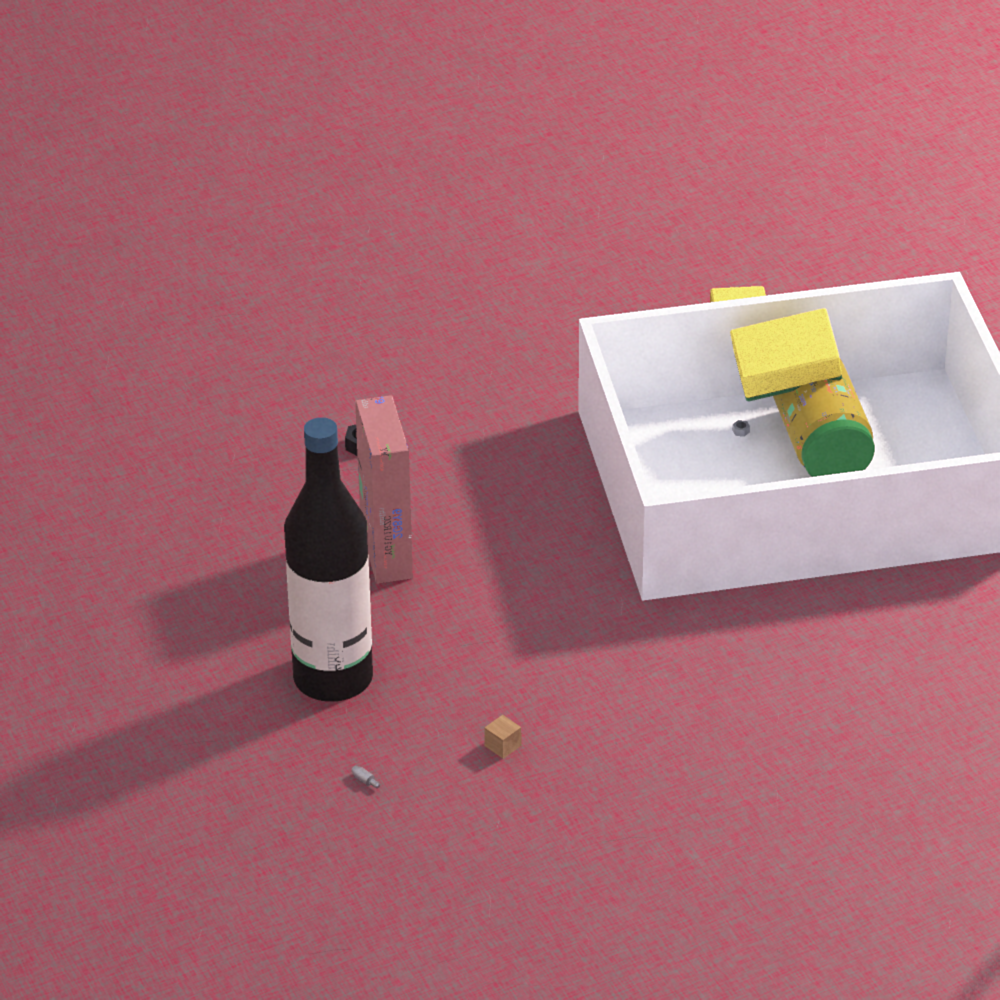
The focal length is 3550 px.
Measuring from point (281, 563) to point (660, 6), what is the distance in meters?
1.094

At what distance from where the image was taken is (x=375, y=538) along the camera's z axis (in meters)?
3.434

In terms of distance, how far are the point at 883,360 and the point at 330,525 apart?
2.466 feet

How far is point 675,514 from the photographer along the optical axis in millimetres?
3388

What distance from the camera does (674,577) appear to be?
11.286 feet

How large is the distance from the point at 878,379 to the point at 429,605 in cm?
57.9

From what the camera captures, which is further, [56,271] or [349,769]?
[56,271]

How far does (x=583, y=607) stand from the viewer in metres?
3.444

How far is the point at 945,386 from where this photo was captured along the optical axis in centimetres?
369.9

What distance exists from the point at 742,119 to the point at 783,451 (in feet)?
1.990

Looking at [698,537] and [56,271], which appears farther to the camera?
[56,271]

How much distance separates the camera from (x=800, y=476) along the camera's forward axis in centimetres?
358.9

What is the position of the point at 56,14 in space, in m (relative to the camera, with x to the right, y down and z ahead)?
(-0.533, -0.583, 4.268)

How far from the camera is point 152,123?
4088mm

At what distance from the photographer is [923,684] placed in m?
3.357

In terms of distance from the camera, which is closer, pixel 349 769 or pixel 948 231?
pixel 349 769

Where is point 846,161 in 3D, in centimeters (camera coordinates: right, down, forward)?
(39.2, -38.3, 401.9)
